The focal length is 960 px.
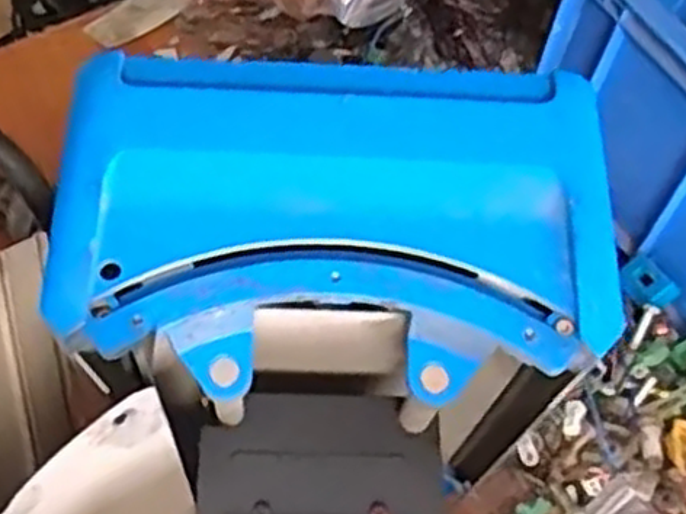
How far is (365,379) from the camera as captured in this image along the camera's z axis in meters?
0.467

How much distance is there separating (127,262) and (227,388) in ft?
0.204

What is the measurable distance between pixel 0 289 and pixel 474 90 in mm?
221

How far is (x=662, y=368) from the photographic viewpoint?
0.627 m

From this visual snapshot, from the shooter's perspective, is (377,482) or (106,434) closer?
(106,434)

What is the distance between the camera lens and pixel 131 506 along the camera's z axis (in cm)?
39.8

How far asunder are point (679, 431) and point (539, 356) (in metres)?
0.281

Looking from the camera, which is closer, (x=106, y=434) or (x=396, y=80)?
(x=106, y=434)

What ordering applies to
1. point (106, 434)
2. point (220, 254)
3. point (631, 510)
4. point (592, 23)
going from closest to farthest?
point (106, 434) < point (220, 254) < point (631, 510) < point (592, 23)

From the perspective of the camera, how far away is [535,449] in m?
0.603

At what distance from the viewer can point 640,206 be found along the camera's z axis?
2.171ft

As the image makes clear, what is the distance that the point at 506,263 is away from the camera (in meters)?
0.378

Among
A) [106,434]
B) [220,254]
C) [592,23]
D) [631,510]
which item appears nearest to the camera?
[106,434]

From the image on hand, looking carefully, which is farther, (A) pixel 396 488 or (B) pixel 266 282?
(A) pixel 396 488

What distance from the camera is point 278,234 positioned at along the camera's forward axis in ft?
1.236

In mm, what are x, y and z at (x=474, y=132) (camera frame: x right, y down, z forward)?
(54, -51, 394)

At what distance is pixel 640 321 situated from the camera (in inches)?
24.48

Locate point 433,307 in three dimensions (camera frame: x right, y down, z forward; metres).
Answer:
(0.035, 0.019, 0.369)

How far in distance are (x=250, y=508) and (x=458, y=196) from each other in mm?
159

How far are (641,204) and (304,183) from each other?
1.156ft

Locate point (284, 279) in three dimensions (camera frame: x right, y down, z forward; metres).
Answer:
(-0.023, 0.009, 0.366)

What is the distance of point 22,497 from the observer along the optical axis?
0.315 m

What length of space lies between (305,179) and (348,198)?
0.061 feet
